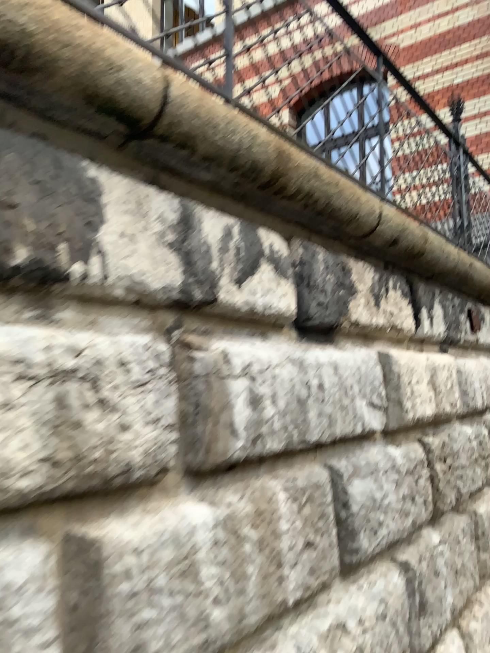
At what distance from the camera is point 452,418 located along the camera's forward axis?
2.94 meters

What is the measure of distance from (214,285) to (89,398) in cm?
57

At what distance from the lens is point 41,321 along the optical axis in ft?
3.78

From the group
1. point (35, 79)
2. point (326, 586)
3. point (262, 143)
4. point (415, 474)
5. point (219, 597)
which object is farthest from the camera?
point (415, 474)

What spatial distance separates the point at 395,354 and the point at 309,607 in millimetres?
1207

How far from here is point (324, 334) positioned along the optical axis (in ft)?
6.92

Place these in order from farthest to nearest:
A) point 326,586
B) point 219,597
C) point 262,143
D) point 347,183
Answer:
1. point 347,183
2. point 326,586
3. point 262,143
4. point 219,597

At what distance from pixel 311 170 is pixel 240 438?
954mm

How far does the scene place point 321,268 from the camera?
212 cm

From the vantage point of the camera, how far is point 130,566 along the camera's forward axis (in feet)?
3.76

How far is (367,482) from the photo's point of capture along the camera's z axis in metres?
2.09

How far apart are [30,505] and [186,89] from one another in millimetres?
1033

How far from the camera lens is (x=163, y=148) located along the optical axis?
1442 mm

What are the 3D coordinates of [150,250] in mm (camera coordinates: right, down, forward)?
(-238, -177, 1383)

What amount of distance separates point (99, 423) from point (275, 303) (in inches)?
32.7

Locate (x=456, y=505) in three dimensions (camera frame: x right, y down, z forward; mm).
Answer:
(1123, 980, 2859)

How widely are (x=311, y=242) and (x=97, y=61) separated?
1.20 m

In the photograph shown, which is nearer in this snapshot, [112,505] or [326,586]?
[112,505]

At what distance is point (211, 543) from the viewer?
4.44 ft

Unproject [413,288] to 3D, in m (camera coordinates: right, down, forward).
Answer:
(0.95, -0.17, 3.03)

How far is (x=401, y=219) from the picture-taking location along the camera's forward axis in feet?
8.66

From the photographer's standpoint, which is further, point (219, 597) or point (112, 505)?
point (219, 597)

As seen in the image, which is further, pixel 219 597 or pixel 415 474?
pixel 415 474
